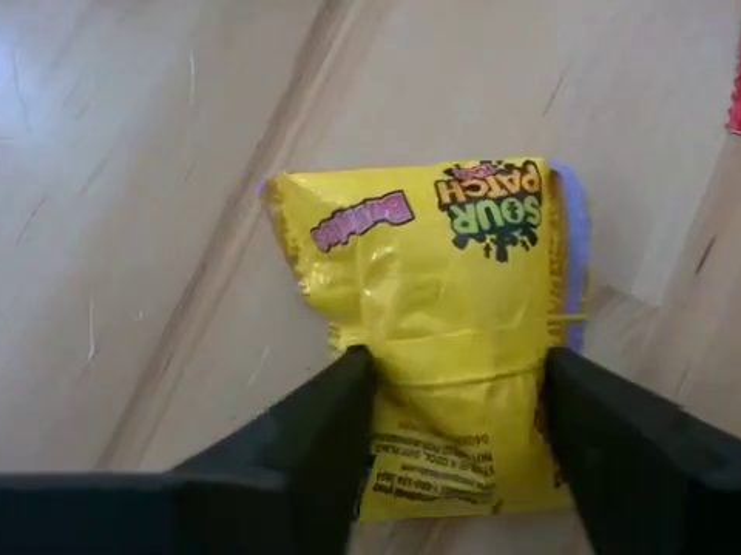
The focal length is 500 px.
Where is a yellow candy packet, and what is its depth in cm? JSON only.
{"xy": [433, 347], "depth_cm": 9.4}
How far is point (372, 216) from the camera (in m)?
0.097
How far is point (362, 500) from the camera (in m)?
0.097
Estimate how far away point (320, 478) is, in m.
0.067
